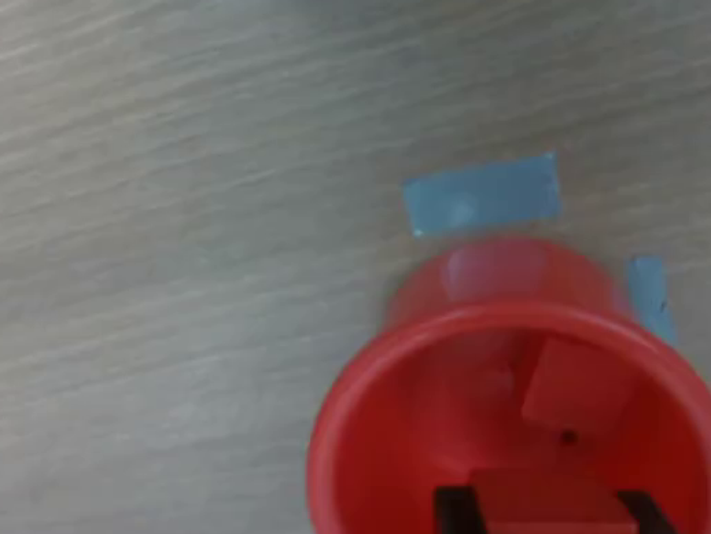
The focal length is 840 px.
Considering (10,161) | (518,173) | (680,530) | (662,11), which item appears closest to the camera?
(680,530)

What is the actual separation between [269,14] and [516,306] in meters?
0.11

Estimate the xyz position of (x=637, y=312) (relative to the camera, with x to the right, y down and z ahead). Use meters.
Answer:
(0.083, 0.013, 0.247)

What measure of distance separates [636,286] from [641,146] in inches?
1.63

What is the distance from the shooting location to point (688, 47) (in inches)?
8.69

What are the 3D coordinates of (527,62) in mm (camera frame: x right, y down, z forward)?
(47, -56, 228)

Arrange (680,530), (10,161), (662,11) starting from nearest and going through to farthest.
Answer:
(680,530) < (662,11) < (10,161)

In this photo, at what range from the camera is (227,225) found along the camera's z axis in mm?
258

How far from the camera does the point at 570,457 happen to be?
0.817 ft

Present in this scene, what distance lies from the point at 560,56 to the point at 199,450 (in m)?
0.17

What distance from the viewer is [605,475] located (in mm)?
237

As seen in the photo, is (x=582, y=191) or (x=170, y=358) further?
(x=170, y=358)

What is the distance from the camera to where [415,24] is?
229 mm

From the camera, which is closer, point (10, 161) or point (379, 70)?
point (379, 70)

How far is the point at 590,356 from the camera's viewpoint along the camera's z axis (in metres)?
0.23

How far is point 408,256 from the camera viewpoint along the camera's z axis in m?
0.25

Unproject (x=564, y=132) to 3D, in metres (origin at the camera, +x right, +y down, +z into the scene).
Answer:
(0.058, -0.038, 0.233)

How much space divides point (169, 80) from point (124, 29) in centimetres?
1.9

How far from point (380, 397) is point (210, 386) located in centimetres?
6.9

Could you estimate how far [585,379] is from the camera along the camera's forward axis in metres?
0.23

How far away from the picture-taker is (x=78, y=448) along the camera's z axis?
29.3 cm

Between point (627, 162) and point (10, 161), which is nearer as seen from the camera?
point (627, 162)

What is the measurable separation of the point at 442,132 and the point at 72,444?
16.6 centimetres
